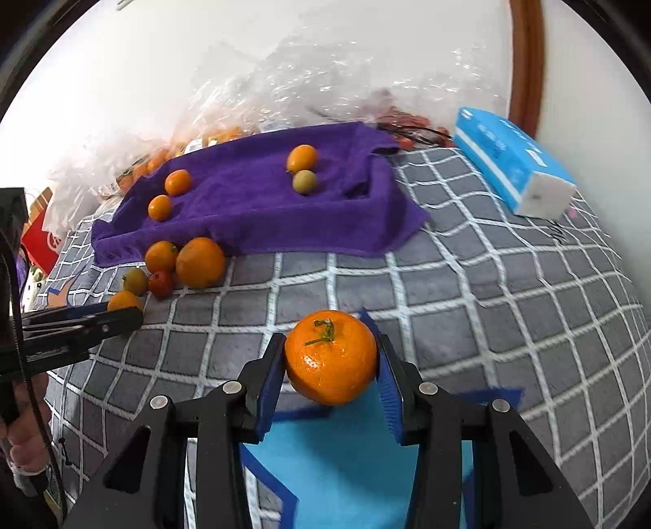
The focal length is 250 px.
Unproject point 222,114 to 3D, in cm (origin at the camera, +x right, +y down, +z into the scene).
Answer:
(-19.1, -29.0, 34.8)

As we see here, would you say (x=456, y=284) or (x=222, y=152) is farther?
(x=222, y=152)

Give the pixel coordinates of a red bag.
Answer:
[40, 244]

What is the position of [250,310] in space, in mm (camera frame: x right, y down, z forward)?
(-55, 23, 166)

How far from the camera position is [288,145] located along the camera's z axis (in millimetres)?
311

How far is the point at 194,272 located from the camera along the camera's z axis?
0.557 ft

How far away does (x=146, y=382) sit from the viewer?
130 millimetres

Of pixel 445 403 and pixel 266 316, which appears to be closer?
pixel 445 403

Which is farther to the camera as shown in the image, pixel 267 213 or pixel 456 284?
pixel 267 213

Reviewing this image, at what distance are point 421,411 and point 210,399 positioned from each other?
0.219 ft

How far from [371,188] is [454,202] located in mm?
84

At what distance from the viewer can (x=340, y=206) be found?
0.171 m

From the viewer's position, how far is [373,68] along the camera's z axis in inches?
11.61

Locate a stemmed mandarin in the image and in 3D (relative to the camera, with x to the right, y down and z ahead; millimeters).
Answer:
[330,357], at (0, 31, 93)

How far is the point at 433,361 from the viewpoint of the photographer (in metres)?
0.125

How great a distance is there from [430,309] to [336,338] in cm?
7.3

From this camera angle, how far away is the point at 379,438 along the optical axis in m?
0.103

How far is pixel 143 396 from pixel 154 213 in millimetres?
218

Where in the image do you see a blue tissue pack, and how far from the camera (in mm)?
(514, 161), 169 mm

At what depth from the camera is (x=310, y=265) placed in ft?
0.596
